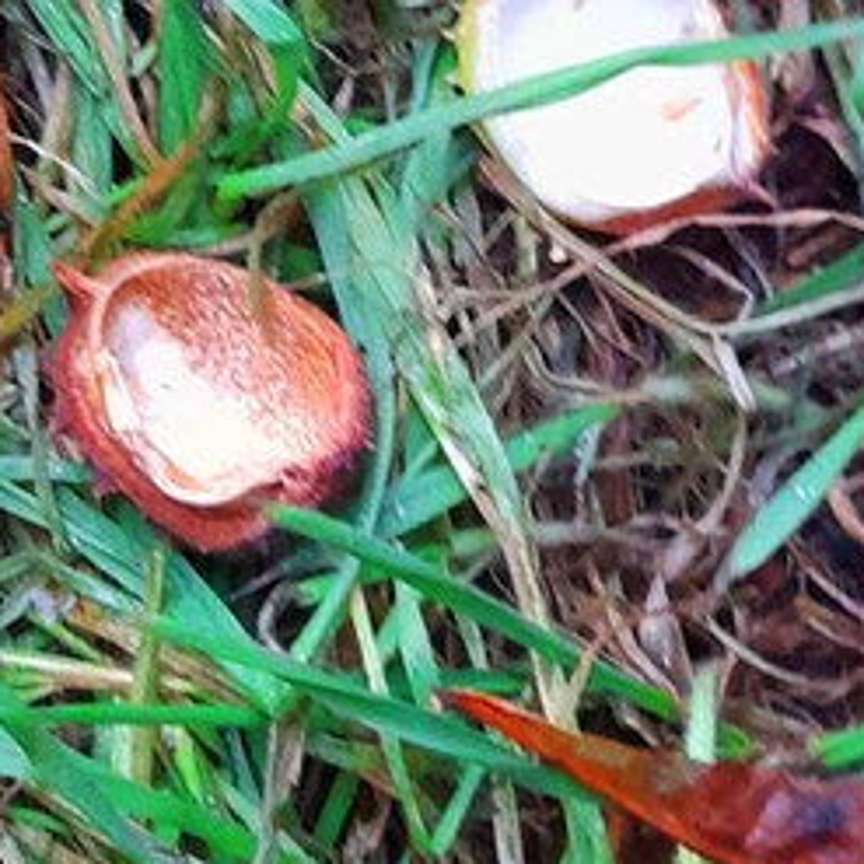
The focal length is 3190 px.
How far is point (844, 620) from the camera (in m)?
0.426
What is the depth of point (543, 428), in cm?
42.8
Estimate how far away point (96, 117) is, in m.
0.437
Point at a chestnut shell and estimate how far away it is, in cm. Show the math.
Pixel: (204, 397)
Endpoints: (71, 320), (355, 470)
Apparent size = √((355 − 71)² + (470 − 320)²) = 321 px
Actual size ≈ 4.3 cm
Distance = focal length × actual size / apparent size = 3190 × 4.3 / 321 = 42.7 cm
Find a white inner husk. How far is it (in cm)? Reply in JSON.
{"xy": [606, 117], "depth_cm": 43.3}
